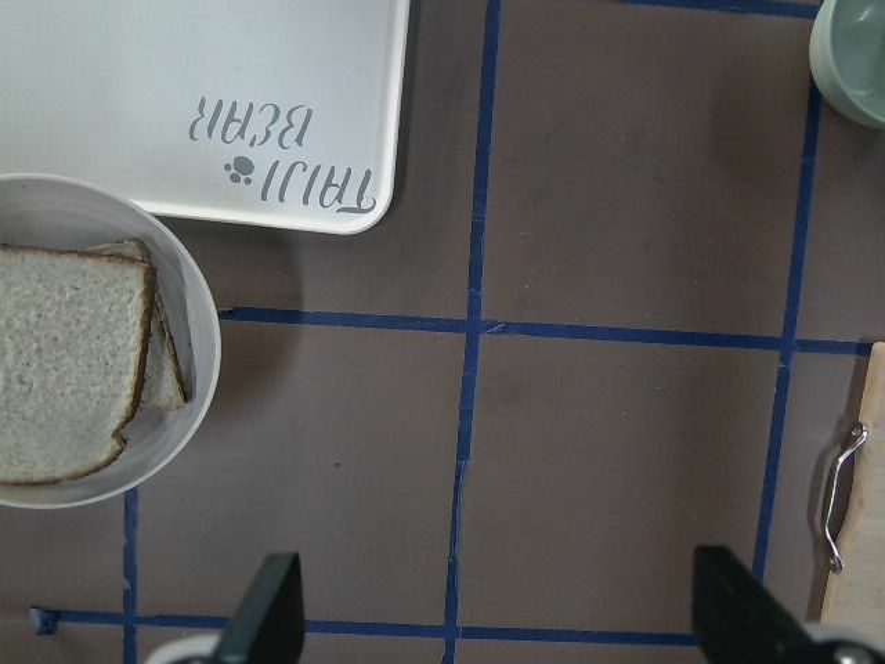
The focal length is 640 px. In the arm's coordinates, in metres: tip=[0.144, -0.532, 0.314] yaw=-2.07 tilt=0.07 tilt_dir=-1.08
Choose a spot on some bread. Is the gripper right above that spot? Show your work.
Bread: at (75, 307)
Going straight down, the gripper lands at: (446, 387)
Offset right in the image ≈ -0.229 m
Offset up in the image ≈ 0.065 m
Image right, in the arm's axes = (cos(yaw), sin(yaw)) = (cos(-2.07), sin(-2.07)) = (-0.479, -0.878)
Image up, in the arm's axes = (-sin(yaw), cos(yaw)) = (0.878, -0.479)
Move = offset right × image right + offset up × image up = -0.229 × (-0.479, -0.878) + 0.065 × (0.878, -0.479) = (0.167, 0.170) m
Target = tip + move = (0.144, -0.532) + (0.167, 0.170) = (0.311, -0.362) m
Length of the move = √(0.167² + 0.170²) = 0.238 m
Lined up (within 0.02 m)? 0.238 ≥ 0.02, so no
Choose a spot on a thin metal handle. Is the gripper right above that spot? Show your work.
Thin metal handle: at (859, 432)
Going straight down, the gripper lands at: (446, 387)
Offset right in the image ≈ 0.311 m
Offset up in the image ≈ -0.040 m
Image right, in the arm's axes = (cos(yaw), sin(yaw)) = (cos(-2.07), sin(-2.07)) = (-0.479, -0.878)
Image up, in the arm's axes = (-sin(yaw), cos(yaw)) = (0.878, -0.479)
Move = offset right × image right + offset up × image up = 0.311 × (-0.479, -0.878) + (-0.040) × (0.878, -0.479) = (-0.184, -0.254) m
Target = tip + move = (0.144, -0.532) + (-0.184, -0.254) = (-0.040, -0.786) m
Length of the move = √((-0.184)² + (-0.254)²) = 0.314 m
Lined up (within 0.02 m)? 0.314 ≥ 0.02, so no
